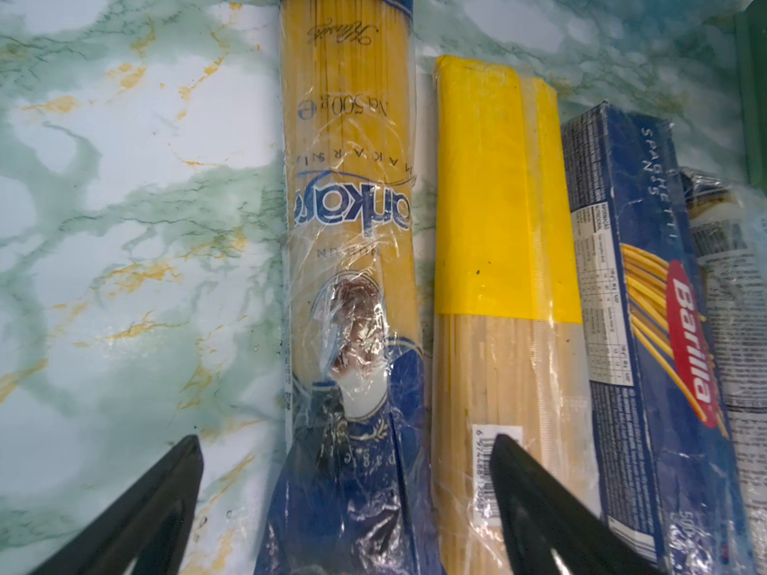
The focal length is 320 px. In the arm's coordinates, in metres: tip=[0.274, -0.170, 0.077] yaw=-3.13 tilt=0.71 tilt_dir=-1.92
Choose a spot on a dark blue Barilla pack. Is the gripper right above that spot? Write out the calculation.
Dark blue Barilla pack: pixel (661, 428)
Where the gripper would land: (313, 420)
Gap right in the picture ≈ 0.187 m
Gap up in the picture ≈ -0.016 m
Picture right, in the arm's axes = (cos(yaw), sin(yaw)) = (cos(-3.13), sin(-3.13)) = (-1.000, -0.012)
Picture up, in the arm's axes = (-sin(yaw), cos(yaw)) = (0.012, -1.000)
Move = gap right × picture right + gap up × picture up = 0.187 × (-1.000, -0.012) + (-0.016) × (0.012, -1.000) = (-0.187, 0.014) m
New position = tip + move = (0.274, -0.170) + (-0.187, 0.014) = (0.087, -0.156) m
Distance to move = √((-0.187)² + 0.014²) = 0.188 m
Lined up (within 0.02 m)? 0.188 ≥ 0.02, so no
